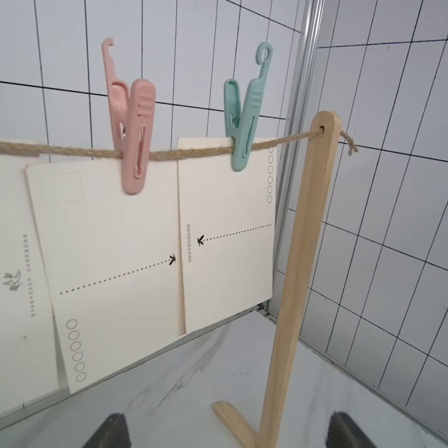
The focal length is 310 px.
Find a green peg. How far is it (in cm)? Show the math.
Location: (244, 118)
Edge pixels: (224, 101), (261, 108)
Span in the image = √((261 − 224)² + (108 − 101)²) = 38 px
Physical span ≈ 2.8 cm
Depth = focal length × physical span / span in the image = 310 × 2.8 / 38 = 22.8 cm
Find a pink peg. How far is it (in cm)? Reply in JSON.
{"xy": [133, 132], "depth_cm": 17.2}
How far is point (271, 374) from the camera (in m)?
0.410
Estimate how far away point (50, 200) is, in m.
0.163
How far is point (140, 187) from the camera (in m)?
0.191
